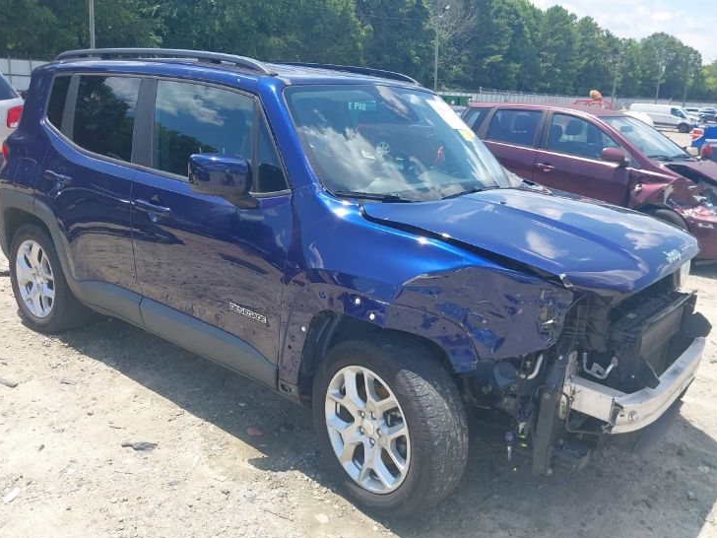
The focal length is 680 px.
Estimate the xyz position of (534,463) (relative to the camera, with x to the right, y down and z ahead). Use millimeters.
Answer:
(752, 831, 2897)

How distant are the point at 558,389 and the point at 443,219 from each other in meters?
0.90

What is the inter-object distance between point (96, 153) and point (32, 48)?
130ft

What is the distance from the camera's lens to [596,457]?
3732 mm

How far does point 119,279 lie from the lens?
4.34m

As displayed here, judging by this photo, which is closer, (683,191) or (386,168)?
(386,168)

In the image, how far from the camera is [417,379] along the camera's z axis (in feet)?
9.44

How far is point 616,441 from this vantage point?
297 cm

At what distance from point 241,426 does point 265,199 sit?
1410 millimetres

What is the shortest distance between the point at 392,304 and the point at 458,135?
69.4 inches

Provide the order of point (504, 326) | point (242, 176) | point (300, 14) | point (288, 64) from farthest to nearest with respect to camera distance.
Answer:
1. point (300, 14)
2. point (288, 64)
3. point (242, 176)
4. point (504, 326)

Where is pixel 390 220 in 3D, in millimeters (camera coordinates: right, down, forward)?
(145, -221, 3070)

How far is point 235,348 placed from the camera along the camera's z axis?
363 cm

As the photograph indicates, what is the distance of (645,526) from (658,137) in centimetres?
677

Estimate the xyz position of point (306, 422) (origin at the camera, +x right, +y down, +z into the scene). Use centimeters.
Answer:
(-31, 91, 406)

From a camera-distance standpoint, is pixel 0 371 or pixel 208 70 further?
pixel 0 371

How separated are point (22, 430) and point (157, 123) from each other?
1924mm

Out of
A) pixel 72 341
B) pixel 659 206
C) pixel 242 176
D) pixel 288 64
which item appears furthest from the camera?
pixel 659 206

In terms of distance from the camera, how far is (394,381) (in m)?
2.91

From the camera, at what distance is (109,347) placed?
16.6 ft

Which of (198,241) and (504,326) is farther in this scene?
(198,241)

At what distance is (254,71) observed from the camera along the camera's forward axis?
149 inches

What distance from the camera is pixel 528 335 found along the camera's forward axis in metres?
2.70
